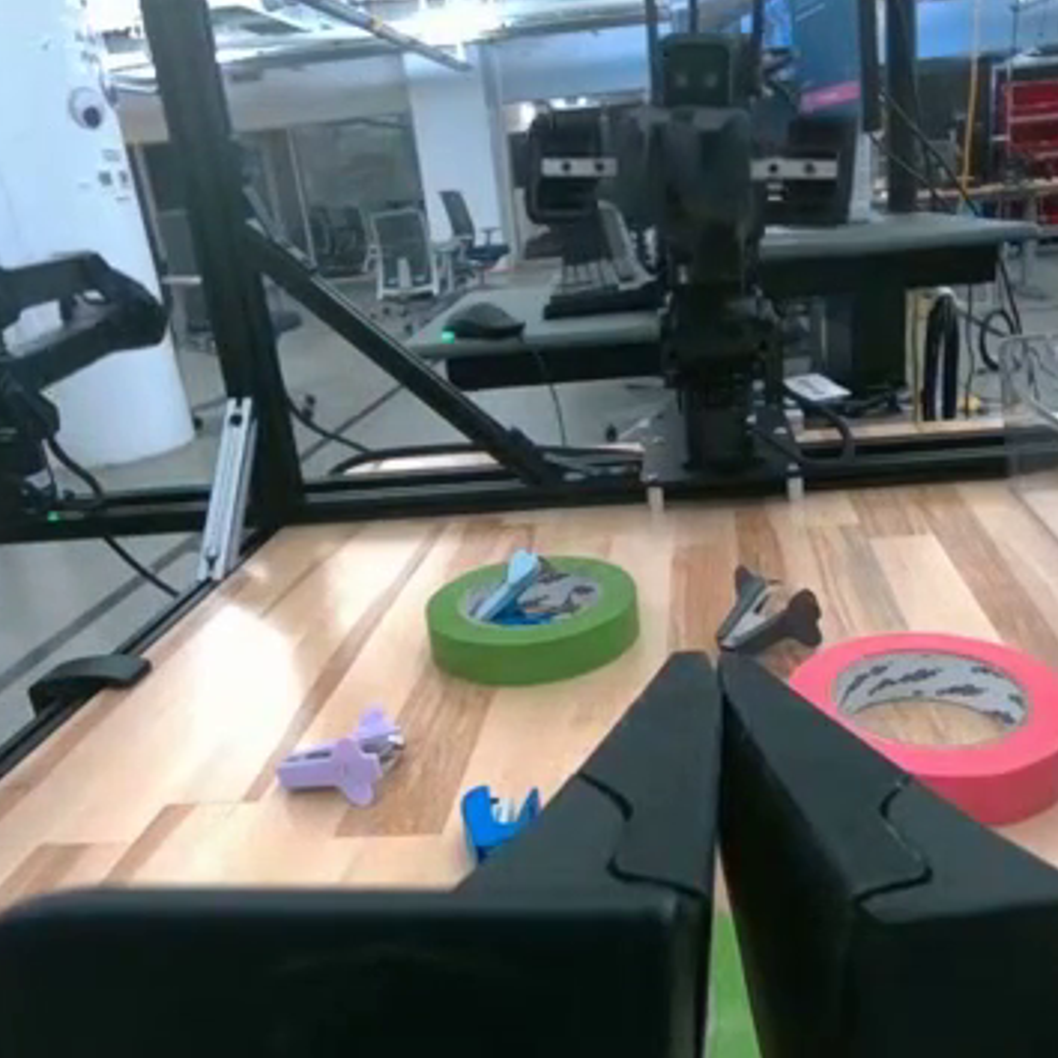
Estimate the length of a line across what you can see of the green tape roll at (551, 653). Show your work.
Physical size ≈ 11.1 cm
Opposite edges: (431, 637), (635, 607)
Apparent size = √((635 − 431)² + (637 − 607)²) = 206 px
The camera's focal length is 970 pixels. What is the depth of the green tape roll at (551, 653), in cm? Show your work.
Distance = focal length × physical size ÷ apparent size = 970 × 11.1 ÷ 206 = 52.3 cm
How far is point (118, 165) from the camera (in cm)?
364.5
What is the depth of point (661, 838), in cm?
6.4
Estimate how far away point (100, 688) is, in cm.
54.0
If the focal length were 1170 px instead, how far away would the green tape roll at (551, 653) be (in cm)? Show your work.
Distance = focal length × physical size ÷ apparent size = 1170 × 11.1 ÷ 206 = 63.0 cm
